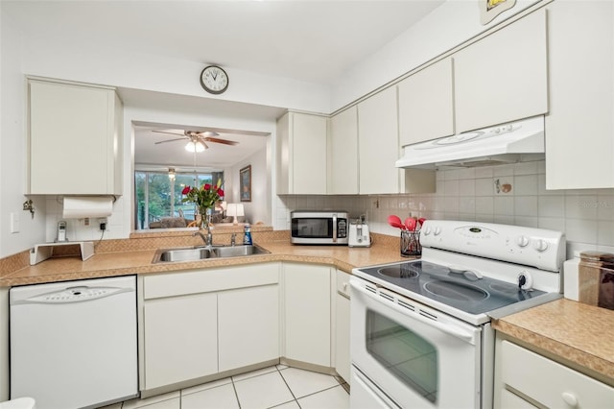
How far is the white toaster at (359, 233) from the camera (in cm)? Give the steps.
Edges: (359, 223), (359, 247)
Physical size ≈ 19.1 cm
Size in the image = 247 - 223 = 24 px
Focal length ≈ 290 px
Depth = focal length × physical size / size in the image = 290 × 19.1 / 24 = 230.8 cm
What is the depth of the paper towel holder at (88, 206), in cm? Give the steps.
Edges: (63, 207), (113, 207)
Physical size ≈ 34.4 cm
Size in the image = 113 - 63 = 50 px
Depth = focal length × physical size / size in the image = 290 × 34.4 / 50 = 199.5 cm
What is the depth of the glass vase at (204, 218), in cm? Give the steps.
Edges: (204, 207), (204, 229)
Physical size ≈ 18.2 cm
Size in the image = 229 - 207 = 22 px
Depth = focal length × physical size / size in the image = 290 × 18.2 / 22 = 239.9 cm
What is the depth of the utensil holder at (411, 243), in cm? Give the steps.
Edges: (410, 231), (410, 256)
Physical size ≈ 17.4 cm
Size in the image = 256 - 231 = 25 px
Depth = focal length × physical size / size in the image = 290 × 17.4 / 25 = 201.8 cm
